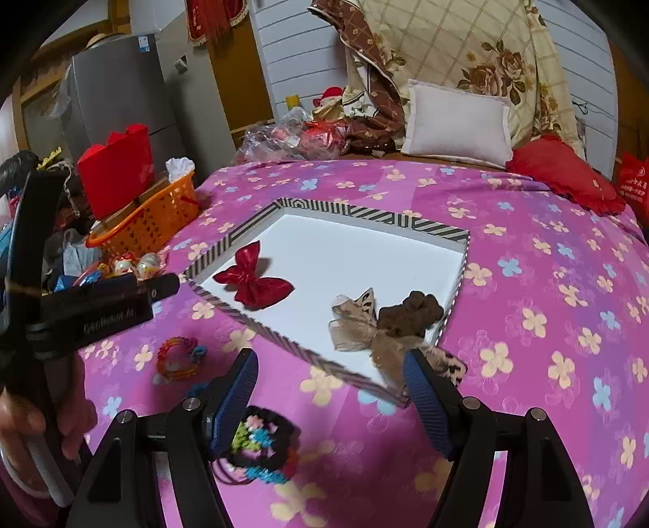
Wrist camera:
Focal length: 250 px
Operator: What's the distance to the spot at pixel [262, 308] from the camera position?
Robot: Depth: 0.288 m.
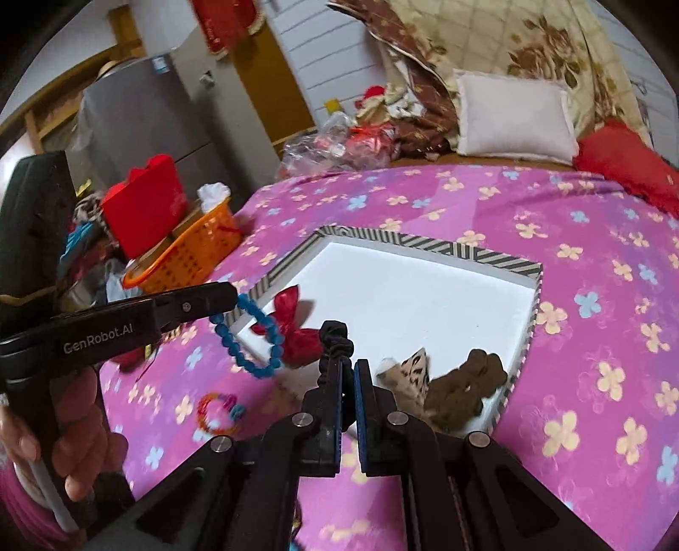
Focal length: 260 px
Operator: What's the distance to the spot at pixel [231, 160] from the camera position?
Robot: Depth: 1.467 m.
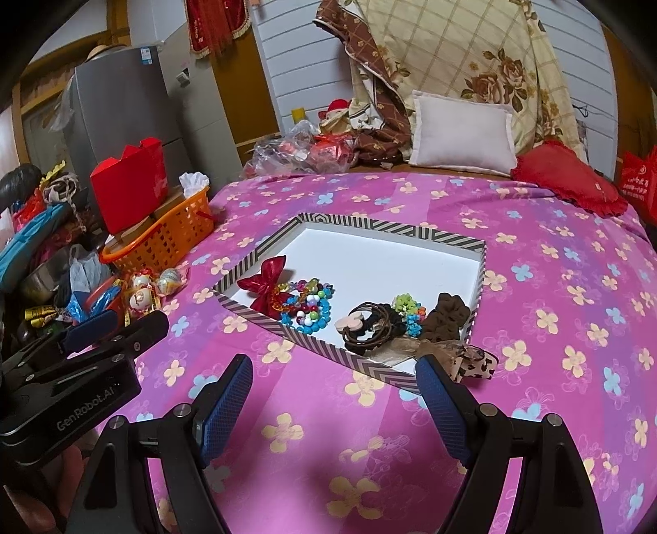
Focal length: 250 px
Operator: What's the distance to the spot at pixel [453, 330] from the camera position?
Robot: Depth: 0.213 m.
